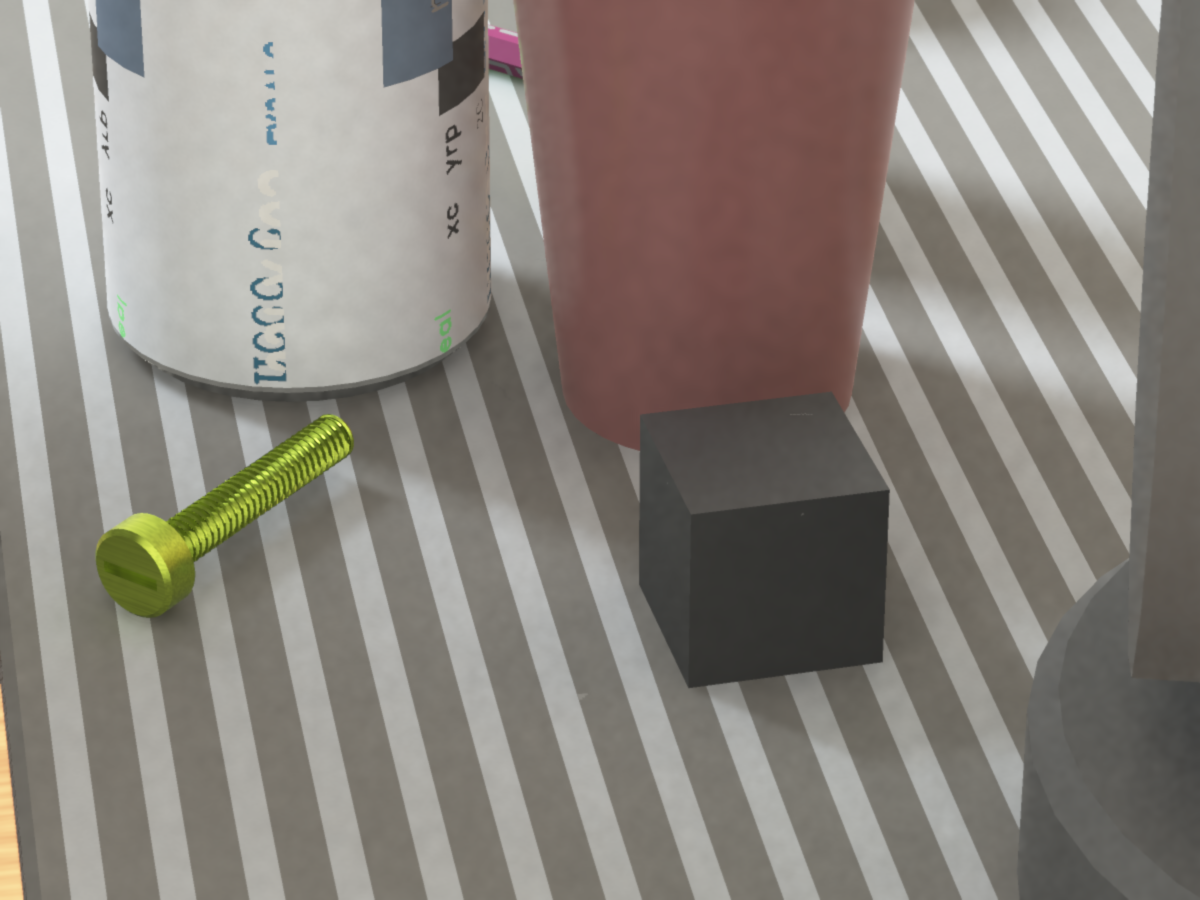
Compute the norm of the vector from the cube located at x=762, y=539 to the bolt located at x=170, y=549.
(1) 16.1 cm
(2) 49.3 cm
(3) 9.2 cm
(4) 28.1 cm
3
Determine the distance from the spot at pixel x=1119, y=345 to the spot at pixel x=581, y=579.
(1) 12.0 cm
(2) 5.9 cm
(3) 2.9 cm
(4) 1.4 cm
1
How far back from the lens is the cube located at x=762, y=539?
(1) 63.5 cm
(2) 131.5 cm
1
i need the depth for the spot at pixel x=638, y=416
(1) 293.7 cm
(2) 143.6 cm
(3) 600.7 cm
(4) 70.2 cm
4
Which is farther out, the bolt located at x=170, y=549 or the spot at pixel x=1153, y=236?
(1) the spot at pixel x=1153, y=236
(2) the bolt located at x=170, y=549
2
